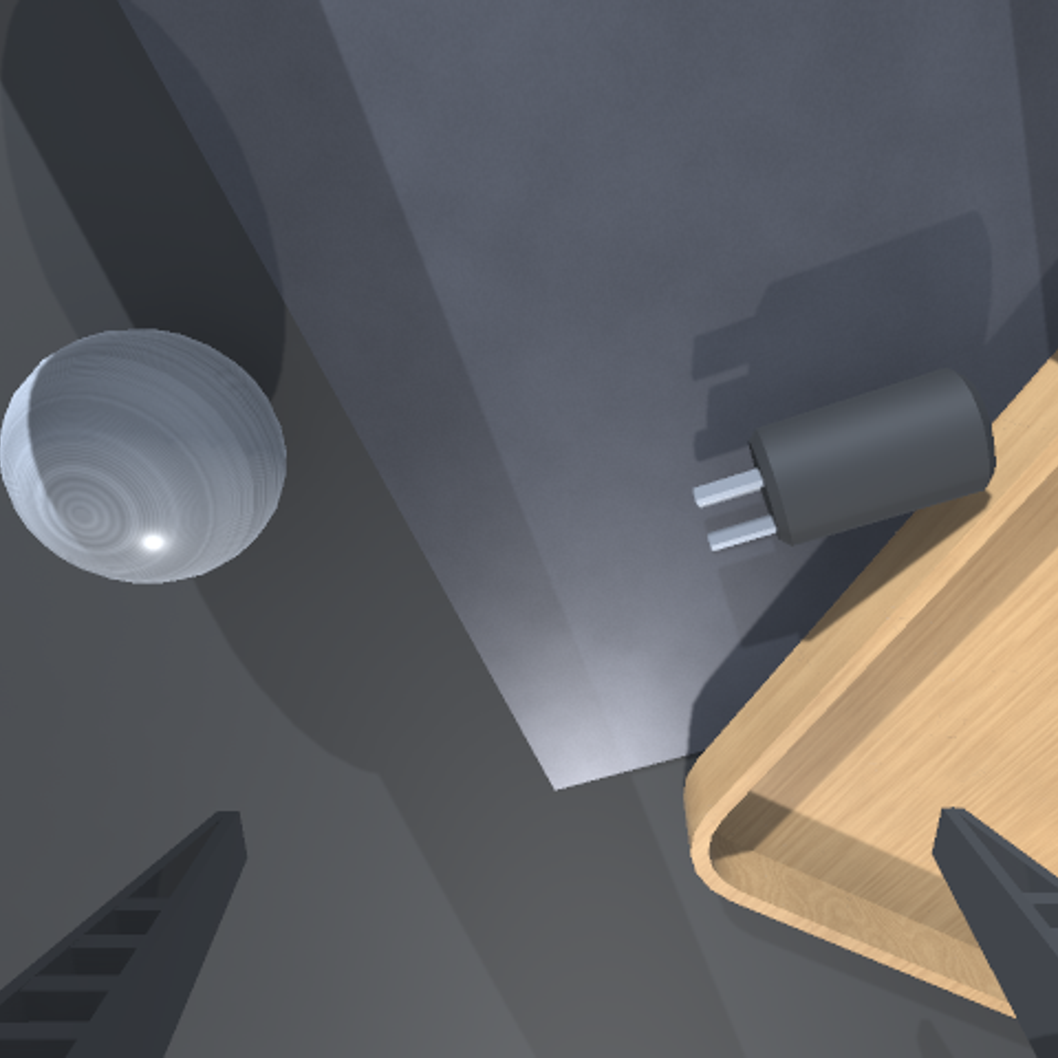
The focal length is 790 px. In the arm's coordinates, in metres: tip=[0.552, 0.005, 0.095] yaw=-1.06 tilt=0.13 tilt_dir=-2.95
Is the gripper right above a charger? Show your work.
Charger: pixel (862, 461)
Where the gripper would land: (592, 516)
Offset right in the picture ≈ 0.058 m
Offset up in the picture ≈ 0.028 m
Picture right, in the arm's axes = (cos(yaw), sin(yaw)) = (cos(-1.06), sin(-1.06)) = (0.489, -0.872)
Picture up, in the arm's axes = (-sin(yaw), cos(yaw)) = (0.872, 0.489)
Move = offset right * picture right + offset up * picture up = 0.058 * (0.489, -0.872) + 0.028 * (0.872, 0.489) = (0.053, -0.037) m
Goal = tip + move = (0.552, 0.005) + (0.053, -0.037) = (0.605, -0.032) m
Distance to move = sqrt(0.053^2 + (-0.037)^2) = 0.065 m
Lined up (within 0.02 m)? 0.065 >= 0.02, so no
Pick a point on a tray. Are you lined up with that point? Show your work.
Tray: pixel (1052, 649)
Where the gripper would land: (592, 516)
Offset right in the picture ≈ 0.129 m
Offset up in the picture ≈ -0.038 m
Picture right, in the arm's axes = (cos(yaw), sin(yaw)) = (cos(-1.06), sin(-1.06)) = (0.489, -0.872)
Picture up, in the arm's axes = (-sin(yaw), cos(yaw)) = (0.872, 0.489)
Move = offset right * picture right + offset up * picture up = 0.129 * (0.489, -0.872) + (-0.038) * (0.872, 0.489) = (0.030, -0.131) m
Goal = tip + move = (0.552, 0.005) + (0.030, -0.131) = (0.582, -0.126) m
Distance to move = sqrt(0.030^2 + (-0.131)^2) = 0.134 m
Lined up (within 0.02 m)? 0.134 >= 0.02, so no
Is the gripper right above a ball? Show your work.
Ball: pixel (142, 455)
Where the gripper would land: (592, 516)
Offset right in the picture ≈ -0.085 m
Offset up in the picture ≈ 0.036 m
Picture right, in the arm's axes = (cos(yaw), sin(yaw)) = (cos(-1.06), sin(-1.06)) = (0.489, -0.872)
Picture up, in the arm's axes = (-sin(yaw), cos(yaw)) = (0.872, 0.489)
Move = offset right * picture right + offset up * picture up = -0.085 * (0.489, -0.872) + 0.036 * (0.872, 0.489) = (-0.010, 0.092) m
Goal = tip + move = (0.552, 0.005) + (-0.010, 0.092) = (0.542, 0.097) m
Distance to move = sqrt((-0.010)^2 + 0.092^2) = 0.093 m
Lined up (within 0.02 m)? 0.093 >= 0.02, so no
